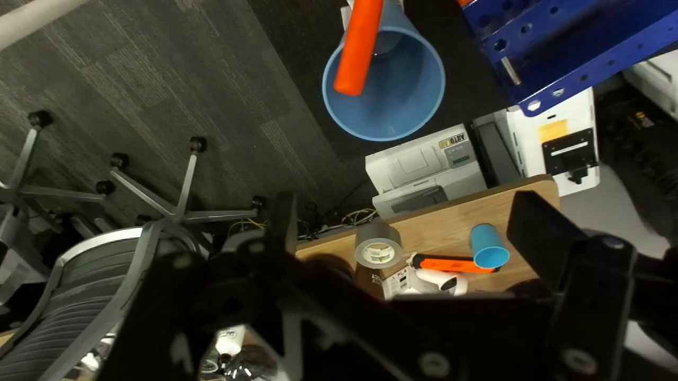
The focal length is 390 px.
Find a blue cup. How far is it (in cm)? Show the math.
Pixel: (490, 253)
Endpoints: (486, 224), (493, 268)
Size in pixels = sqrt((493 - 486)^2 + (268 - 224)^2) = 45 px
Real size ≈ 10.0 cm
Distance = focal length * real size / size in pixels = 390 * 10.0 / 45 = 86.7 cm
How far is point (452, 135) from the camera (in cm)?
133.3
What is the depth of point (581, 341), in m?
0.070
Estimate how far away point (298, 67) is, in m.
0.406
